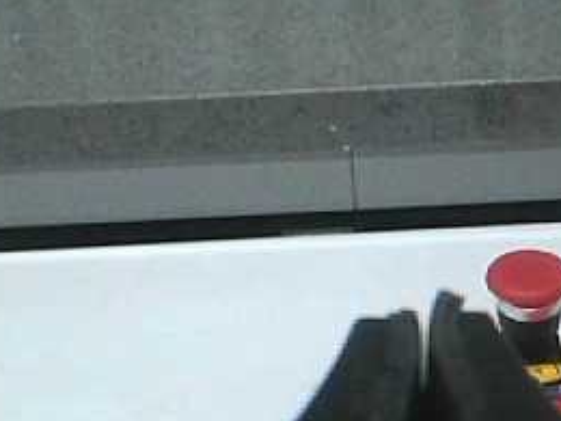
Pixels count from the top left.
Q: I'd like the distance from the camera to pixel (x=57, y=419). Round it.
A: Looks like 0.54 m.
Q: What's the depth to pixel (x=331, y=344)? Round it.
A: 0.56 m.
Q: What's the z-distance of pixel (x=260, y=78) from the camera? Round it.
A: 0.63 m.
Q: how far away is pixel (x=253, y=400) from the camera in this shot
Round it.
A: 0.53 m from the camera.
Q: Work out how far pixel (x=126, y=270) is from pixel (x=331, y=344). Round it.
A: Best guess: 0.15 m.
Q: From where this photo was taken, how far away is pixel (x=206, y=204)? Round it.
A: Looks like 0.66 m.
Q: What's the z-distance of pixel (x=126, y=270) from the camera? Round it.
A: 0.64 m, roughly.
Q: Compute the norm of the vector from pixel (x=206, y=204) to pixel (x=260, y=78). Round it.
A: That's roughly 0.09 m.
